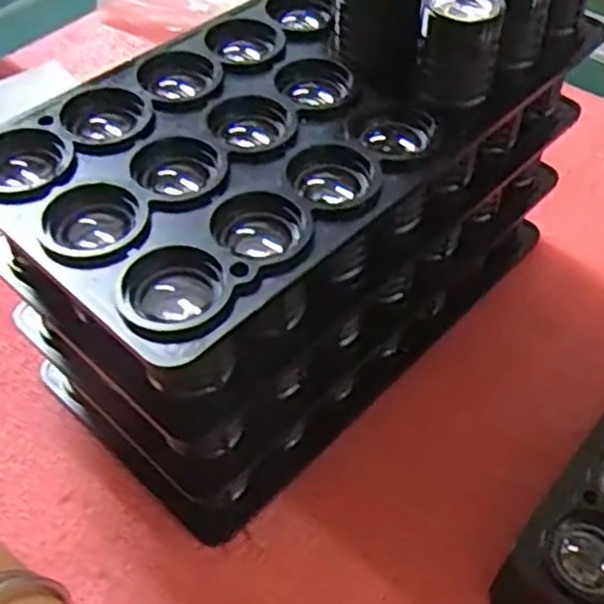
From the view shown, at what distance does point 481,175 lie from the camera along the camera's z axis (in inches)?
10.22

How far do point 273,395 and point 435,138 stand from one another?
9.1cm

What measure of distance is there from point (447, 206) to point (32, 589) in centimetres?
16.6

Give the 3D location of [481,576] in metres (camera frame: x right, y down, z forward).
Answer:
(0.058, 0.088, 0.244)

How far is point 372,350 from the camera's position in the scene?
0.892ft

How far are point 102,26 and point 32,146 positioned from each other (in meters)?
0.253

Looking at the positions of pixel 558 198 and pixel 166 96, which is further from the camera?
pixel 558 198

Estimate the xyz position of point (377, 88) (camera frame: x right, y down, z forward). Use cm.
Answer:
(2.4, -6.7, 23.4)

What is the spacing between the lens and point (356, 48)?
235 millimetres

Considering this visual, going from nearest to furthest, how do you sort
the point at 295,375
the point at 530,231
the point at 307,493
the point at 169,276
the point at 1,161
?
the point at 169,276
the point at 1,161
the point at 295,375
the point at 307,493
the point at 530,231

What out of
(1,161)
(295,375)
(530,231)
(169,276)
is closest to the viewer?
(169,276)

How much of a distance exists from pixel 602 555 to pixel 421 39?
0.155 meters

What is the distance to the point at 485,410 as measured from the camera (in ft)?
0.906

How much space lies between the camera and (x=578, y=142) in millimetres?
373

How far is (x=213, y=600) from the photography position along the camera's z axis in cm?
24.3

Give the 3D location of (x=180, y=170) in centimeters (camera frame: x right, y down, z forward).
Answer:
(-3.4, -3.7, 21.4)

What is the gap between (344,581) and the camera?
246mm

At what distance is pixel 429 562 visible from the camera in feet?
0.811

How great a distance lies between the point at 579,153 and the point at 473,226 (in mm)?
119

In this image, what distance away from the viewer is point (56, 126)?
0.725 ft

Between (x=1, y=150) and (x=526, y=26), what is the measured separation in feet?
0.518

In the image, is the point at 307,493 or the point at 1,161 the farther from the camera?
the point at 307,493

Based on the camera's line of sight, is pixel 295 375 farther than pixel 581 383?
No
